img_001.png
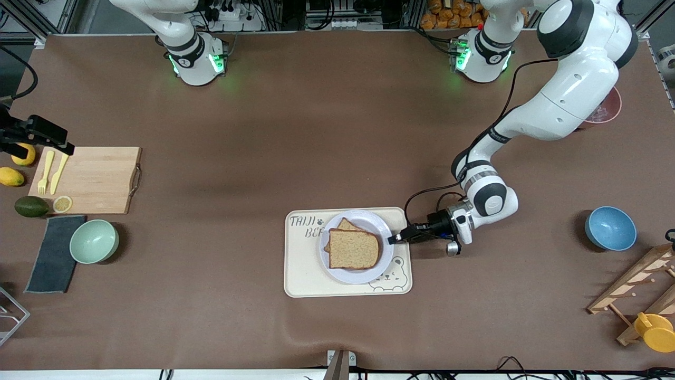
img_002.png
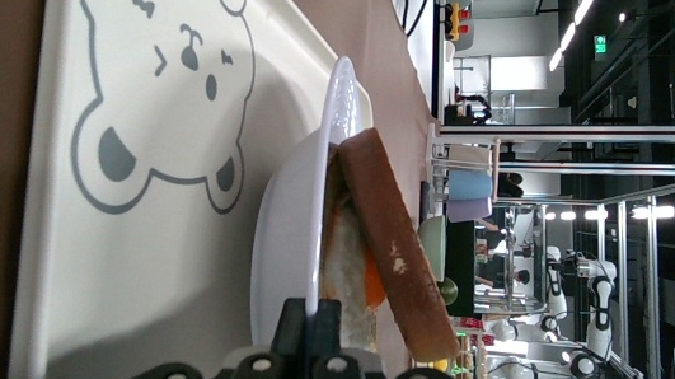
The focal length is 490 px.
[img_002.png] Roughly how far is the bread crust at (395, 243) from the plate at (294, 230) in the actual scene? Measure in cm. Measured point to point, the bread crust at (395, 243) and the plate at (294, 230) are 3.7cm apart.
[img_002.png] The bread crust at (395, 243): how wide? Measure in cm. Edge to edge, the bread crust at (395, 243) spans 1.9cm.
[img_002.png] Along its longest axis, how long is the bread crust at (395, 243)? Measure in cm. Measured end to end, the bread crust at (395, 243) is approximately 8.9cm.
